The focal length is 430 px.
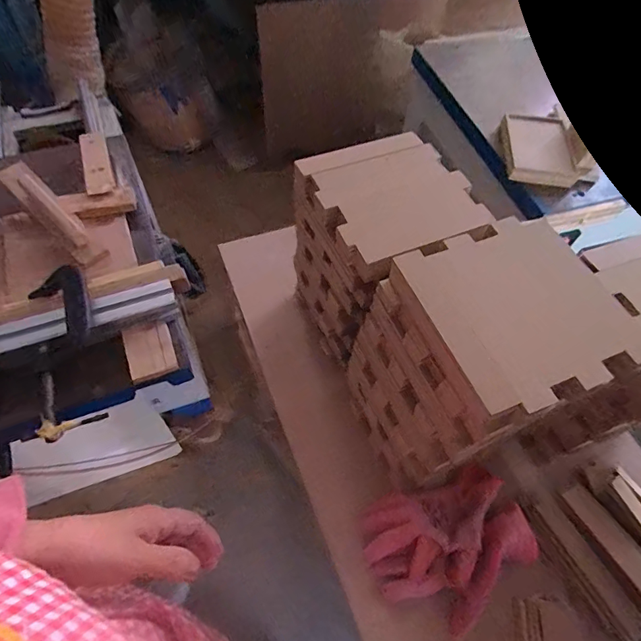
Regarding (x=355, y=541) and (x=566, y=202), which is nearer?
(x=355, y=541)

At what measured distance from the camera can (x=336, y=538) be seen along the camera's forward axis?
536 millimetres

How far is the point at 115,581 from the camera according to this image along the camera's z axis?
316 millimetres

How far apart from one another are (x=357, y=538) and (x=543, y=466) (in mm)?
260

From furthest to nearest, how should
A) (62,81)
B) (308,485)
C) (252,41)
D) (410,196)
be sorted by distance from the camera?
(252,41), (62,81), (308,485), (410,196)

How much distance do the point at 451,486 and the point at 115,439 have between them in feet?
2.84

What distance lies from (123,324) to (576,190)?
2.490ft

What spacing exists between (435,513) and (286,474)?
67.9 centimetres

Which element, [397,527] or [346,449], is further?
[346,449]

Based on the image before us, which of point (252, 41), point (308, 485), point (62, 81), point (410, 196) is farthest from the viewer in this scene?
point (252, 41)

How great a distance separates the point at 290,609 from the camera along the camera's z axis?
3.355 feet

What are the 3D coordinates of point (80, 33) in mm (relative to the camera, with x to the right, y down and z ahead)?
(-542, -646, 979)

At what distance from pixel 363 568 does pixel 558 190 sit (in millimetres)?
678

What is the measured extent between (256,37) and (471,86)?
102.0 cm

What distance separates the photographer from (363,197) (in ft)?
1.55

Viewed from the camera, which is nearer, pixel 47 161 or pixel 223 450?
pixel 47 161

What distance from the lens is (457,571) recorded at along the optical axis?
0.48 metres

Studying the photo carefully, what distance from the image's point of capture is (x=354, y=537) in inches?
20.60

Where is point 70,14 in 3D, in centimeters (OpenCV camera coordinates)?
(-53.8, -66.0, 93.6)

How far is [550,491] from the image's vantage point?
55.2 centimetres

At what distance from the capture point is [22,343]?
0.52m

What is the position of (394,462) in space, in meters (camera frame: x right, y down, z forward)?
(0.089, 0.172, 0.526)

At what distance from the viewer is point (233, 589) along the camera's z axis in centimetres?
102.7
